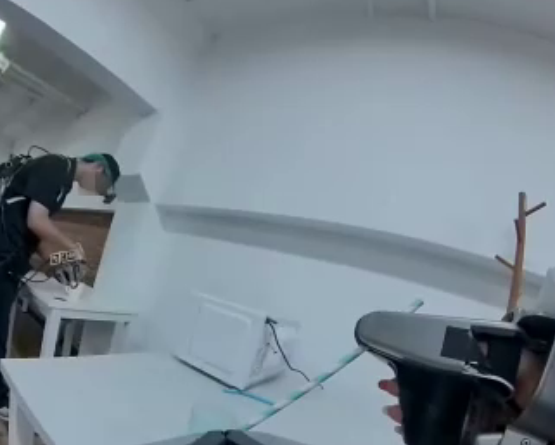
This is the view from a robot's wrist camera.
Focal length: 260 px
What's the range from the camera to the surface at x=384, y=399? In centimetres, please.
About 98.2 centimetres from the camera.
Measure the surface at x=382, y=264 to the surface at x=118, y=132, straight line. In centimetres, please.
I get 265.9 centimetres.
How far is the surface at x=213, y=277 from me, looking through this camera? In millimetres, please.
About 1510 millimetres.
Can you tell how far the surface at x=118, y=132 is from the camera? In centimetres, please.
Somewhere near 243.6 centimetres.
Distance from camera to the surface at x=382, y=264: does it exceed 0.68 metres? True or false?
true
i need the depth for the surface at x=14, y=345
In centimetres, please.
Roughly 167.3 centimetres from the viewpoint.
